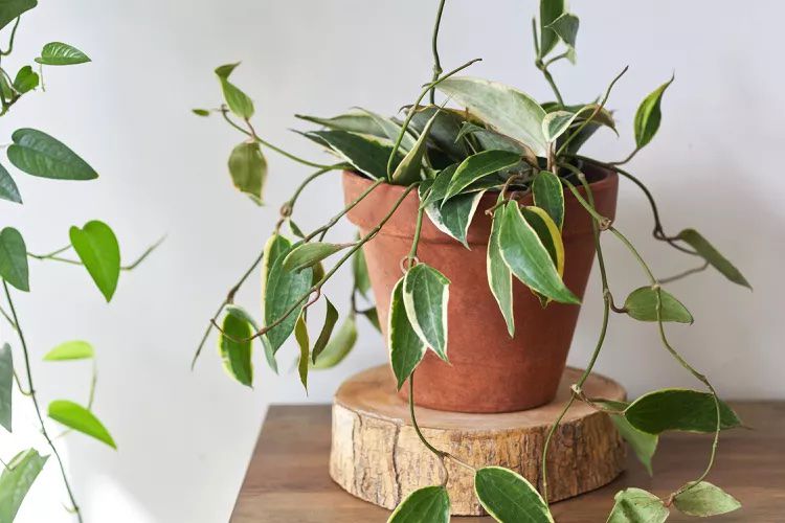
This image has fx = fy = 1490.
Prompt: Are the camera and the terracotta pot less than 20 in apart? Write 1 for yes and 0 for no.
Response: 0

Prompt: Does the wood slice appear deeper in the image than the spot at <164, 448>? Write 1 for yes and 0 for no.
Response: 0

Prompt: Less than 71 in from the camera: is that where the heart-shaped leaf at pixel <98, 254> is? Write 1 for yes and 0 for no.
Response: 1

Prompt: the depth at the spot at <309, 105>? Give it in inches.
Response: 45.7 in.

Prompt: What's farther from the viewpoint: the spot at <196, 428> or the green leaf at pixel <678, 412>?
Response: The spot at <196, 428>.

